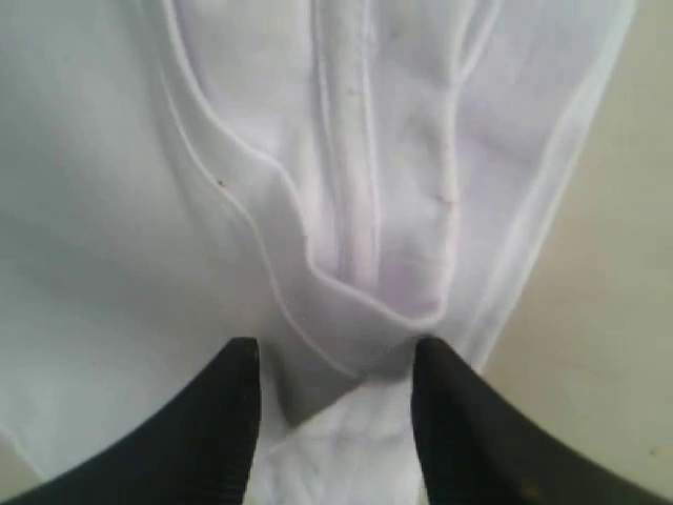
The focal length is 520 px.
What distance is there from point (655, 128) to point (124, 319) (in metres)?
0.150

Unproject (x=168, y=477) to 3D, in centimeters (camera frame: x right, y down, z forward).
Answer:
(-2.1, 3.1, 6.6)

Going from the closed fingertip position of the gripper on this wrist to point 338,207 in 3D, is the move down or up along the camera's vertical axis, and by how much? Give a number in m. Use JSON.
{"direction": "up", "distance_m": 0.038}

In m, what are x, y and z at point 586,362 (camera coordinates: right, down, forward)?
(0.055, 0.028, 0.114)

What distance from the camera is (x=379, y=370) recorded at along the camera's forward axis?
12.8cm

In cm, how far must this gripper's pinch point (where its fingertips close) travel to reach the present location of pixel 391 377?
1.7

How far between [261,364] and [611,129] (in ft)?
0.333

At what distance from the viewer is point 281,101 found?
0.120 meters

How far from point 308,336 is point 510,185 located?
6.2cm

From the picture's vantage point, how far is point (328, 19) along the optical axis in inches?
4.25

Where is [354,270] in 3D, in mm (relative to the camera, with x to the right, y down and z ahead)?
(5, 9, 121)

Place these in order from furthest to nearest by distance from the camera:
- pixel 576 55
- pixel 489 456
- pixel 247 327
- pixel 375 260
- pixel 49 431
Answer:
pixel 49 431
pixel 247 327
pixel 375 260
pixel 576 55
pixel 489 456

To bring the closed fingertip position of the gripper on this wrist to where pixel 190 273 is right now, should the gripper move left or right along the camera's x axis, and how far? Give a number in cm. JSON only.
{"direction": "left", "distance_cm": 4.1}

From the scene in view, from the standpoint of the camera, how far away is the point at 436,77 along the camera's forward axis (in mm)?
106

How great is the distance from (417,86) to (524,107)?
2.1 cm

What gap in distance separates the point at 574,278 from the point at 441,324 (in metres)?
0.030

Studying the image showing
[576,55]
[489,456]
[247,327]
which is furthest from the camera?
[247,327]

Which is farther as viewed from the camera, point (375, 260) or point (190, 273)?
point (190, 273)

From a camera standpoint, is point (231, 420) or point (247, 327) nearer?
point (231, 420)

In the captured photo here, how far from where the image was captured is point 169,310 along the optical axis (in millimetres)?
157

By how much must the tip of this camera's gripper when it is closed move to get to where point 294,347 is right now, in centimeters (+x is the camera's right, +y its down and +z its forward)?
(-1.0, -0.2, 1.6)

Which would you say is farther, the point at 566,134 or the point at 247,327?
the point at 247,327

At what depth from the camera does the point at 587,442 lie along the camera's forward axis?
0.120m

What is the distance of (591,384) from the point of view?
4.53 inches

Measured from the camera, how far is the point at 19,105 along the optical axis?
0.152 meters

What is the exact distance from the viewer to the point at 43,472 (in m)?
0.197

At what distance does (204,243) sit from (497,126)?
0.081 m
